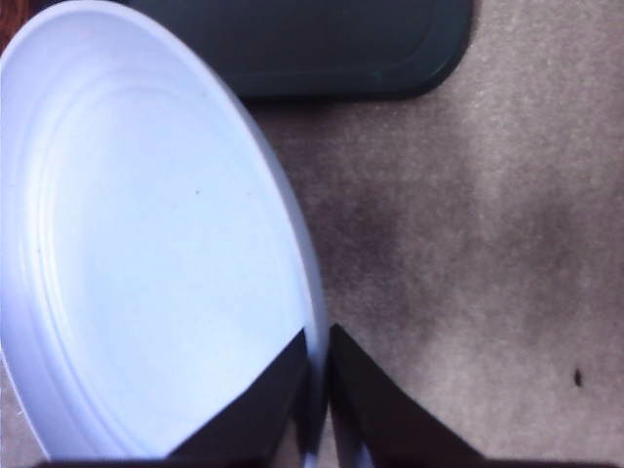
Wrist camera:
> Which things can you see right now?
I can see a white plate, dark gripper fingers, a dark object with a rounded corner, and a grey-brown surface.
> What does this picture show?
It shows a tilted white plate at my dark gripper fingers, above a grey-brown surface with a dark round-cornered object at the top.
> Estimate the real-world distance between the plate at (145, 245) and point (593, 213). Answer in mm.
156 millimetres
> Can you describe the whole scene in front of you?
A white plate is tilted on its edge and fills the left side of my view, with dark gripper fingers at its lower rim. Behind it is a grey-brown surface with a small dark speck on it. A dark object with a rounded corner sits at the top.
> how far is it point (340, 436) to point (532, 225)
Answer in mm.
98 millimetres
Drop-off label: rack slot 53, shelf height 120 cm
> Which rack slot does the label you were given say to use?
The label says rack slot 53.
> closest to cam between point (340, 436) and the plate at (145, 245)?
point (340, 436)
